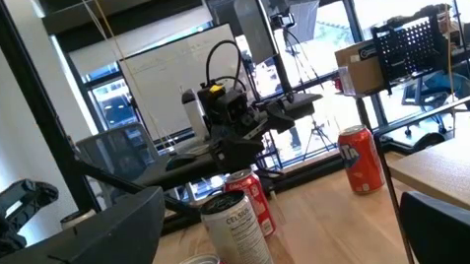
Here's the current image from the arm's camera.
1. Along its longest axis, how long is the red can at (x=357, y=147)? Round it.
0.13m
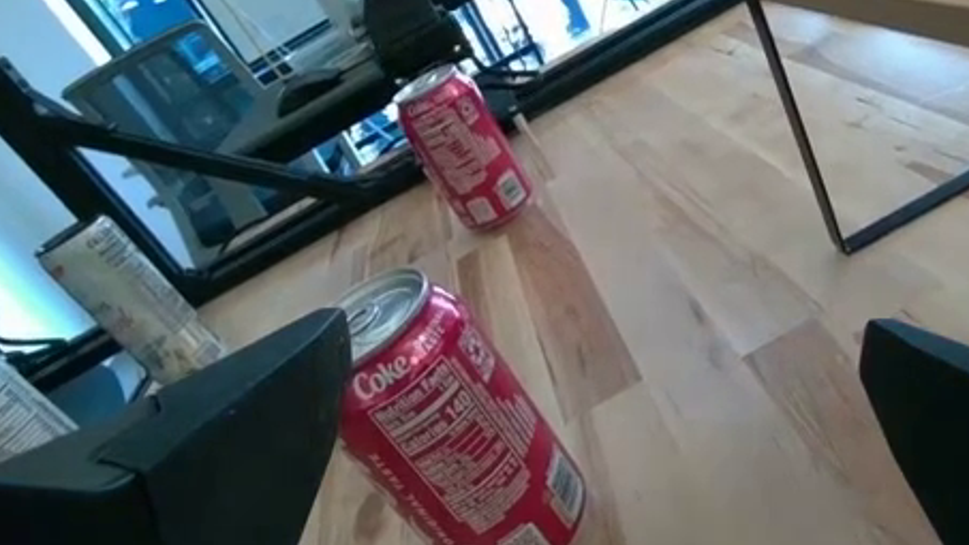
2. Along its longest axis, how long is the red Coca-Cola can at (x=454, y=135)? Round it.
0.13m
